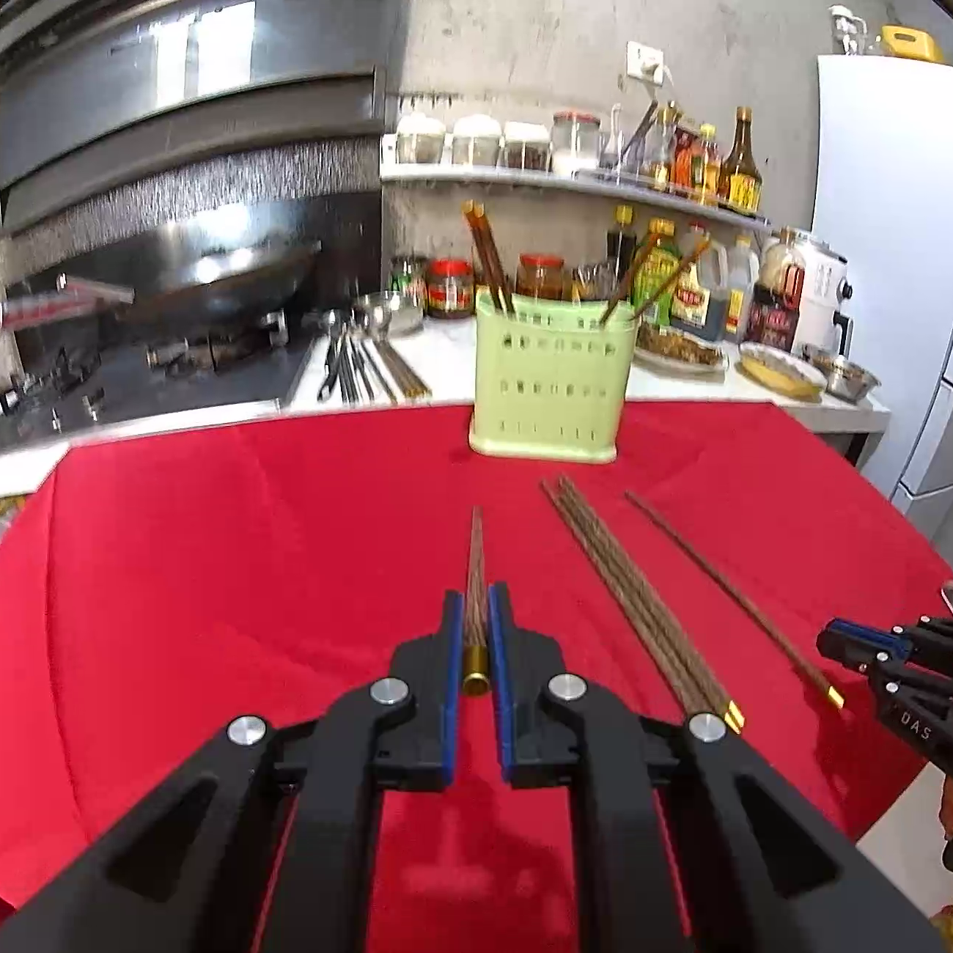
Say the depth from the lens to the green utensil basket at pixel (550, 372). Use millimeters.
370 mm
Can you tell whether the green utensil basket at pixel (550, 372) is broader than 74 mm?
yep
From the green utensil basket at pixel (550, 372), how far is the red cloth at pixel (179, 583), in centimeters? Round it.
34 cm
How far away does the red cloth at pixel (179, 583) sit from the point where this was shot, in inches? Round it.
11 in
